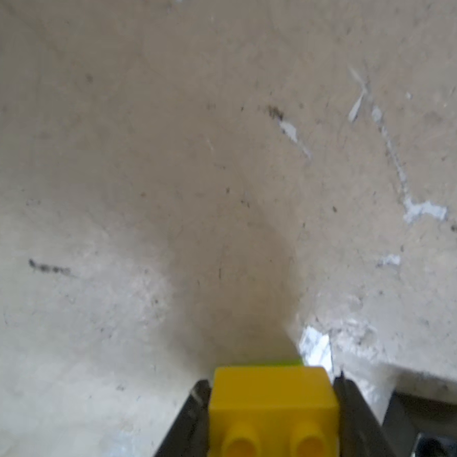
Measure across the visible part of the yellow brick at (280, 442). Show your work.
True size ≈ 2.9 cm
Edges: (210, 442), (338, 442)
Size in the image = 338 - 210 = 128 px
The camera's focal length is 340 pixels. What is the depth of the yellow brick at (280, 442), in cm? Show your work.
Distance = focal length · true size / size in the image = 340 · 2.9 / 128 = 7.7 cm
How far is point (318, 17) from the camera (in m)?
0.106
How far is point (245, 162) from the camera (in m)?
0.111
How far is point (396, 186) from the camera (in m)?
0.117
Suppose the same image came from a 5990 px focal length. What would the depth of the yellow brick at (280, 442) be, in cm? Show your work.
Distance = focal length · true size / size in the image = 5990 · 2.9 / 128 = 135.7 cm
